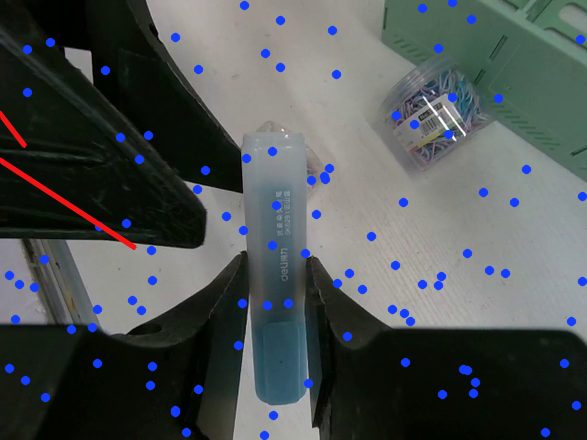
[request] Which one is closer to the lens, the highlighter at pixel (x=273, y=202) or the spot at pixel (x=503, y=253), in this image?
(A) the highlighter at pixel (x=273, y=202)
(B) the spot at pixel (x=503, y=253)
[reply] (A) the highlighter at pixel (x=273, y=202)
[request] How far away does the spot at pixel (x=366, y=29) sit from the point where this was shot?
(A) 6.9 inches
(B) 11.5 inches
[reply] (B) 11.5 inches
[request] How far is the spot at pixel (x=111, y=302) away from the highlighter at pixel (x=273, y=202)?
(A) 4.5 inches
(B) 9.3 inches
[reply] (B) 9.3 inches
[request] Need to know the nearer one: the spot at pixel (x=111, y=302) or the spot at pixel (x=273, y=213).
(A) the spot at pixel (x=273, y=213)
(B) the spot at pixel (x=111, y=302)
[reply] (A) the spot at pixel (x=273, y=213)
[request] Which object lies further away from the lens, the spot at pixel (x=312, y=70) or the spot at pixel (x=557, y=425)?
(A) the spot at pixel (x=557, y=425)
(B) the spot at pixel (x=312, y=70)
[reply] (B) the spot at pixel (x=312, y=70)
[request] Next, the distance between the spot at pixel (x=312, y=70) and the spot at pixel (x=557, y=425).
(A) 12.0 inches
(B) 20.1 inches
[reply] (A) 12.0 inches
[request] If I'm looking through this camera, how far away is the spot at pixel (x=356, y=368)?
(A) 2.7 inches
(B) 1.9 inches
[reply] (B) 1.9 inches
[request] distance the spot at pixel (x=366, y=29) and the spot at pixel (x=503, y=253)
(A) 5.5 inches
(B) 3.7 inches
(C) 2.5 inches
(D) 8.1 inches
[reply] (D) 8.1 inches
